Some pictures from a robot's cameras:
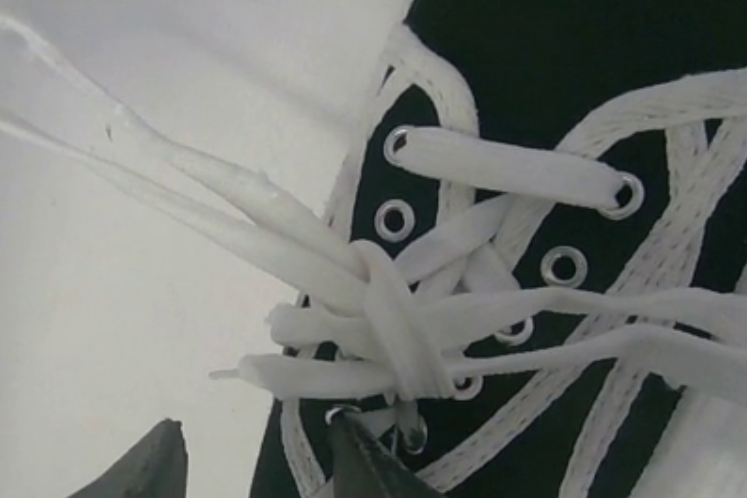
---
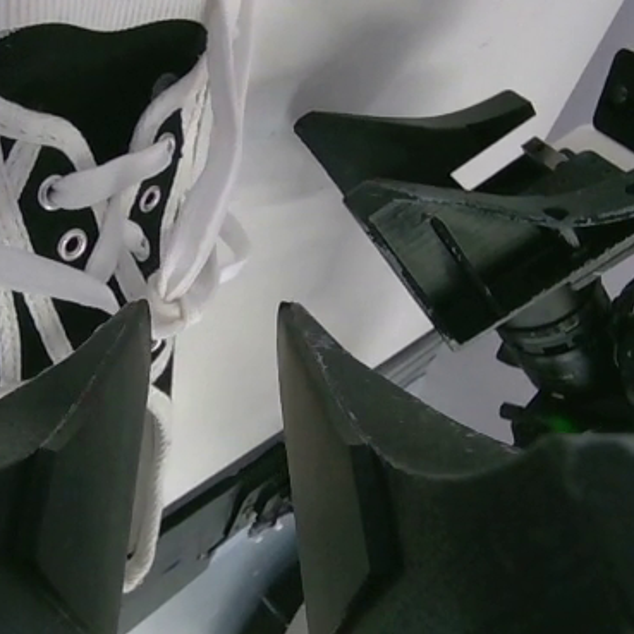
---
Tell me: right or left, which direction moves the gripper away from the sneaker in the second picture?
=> Right
